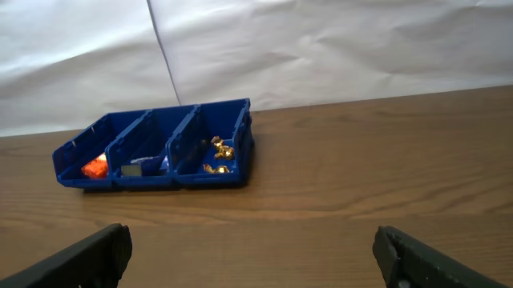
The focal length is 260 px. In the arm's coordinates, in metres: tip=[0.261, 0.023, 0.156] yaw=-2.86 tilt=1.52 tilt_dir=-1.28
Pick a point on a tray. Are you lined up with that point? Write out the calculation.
Tray: at (232, 110)
Where the gripper would land if it went straight down: below the picture
Gap right in the picture ≈ -0.068 m
Gap up in the picture ≈ 0.377 m
Picture right, in the arm's axes = (cos(yaw), sin(yaw)) = (cos(-2.86), sin(-2.86)) = (-0.961, -0.278)
Picture up, in the arm's axes = (-sin(yaw), cos(yaw)) = (0.278, -0.961)
Move = gap right * picture right + gap up * picture up = -0.068 * (-0.961, -0.278) + 0.377 * (0.278, -0.961) = (0.170, -0.343) m
Goal = tip + move = (0.261, 0.023) + (0.170, -0.343) = (0.431, -0.320) m
Distance to move = sqrt(0.170^2 + (-0.343)^2) = 0.383 m
Lined up (within 0.02 m)? 0.383 >= 0.02, so no
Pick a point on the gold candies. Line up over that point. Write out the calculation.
Gold candies: at (220, 154)
Where the gripper would land if it went straight down: below the picture
Gap right in the picture ≈ -0.096 m
Gap up in the picture ≈ 0.315 m
Picture right, in the arm's axes = (cos(yaw), sin(yaw)) = (cos(-2.86), sin(-2.86)) = (-0.961, -0.278)
Picture up, in the arm's axes = (-sin(yaw), cos(yaw)) = (0.278, -0.961)
Move = gap right * picture right + gap up * picture up = -0.096 * (-0.961, -0.278) + 0.315 * (0.278, -0.961) = (0.180, -0.276) m
Goal = tip + move = (0.261, 0.023) + (0.180, -0.276) = (0.441, -0.253) m
Distance to move = sqrt(0.180^2 + (-0.276)^2) = 0.330 m
Lined up before the move (within 0.02 m)? 0.330 >= 0.02, so no
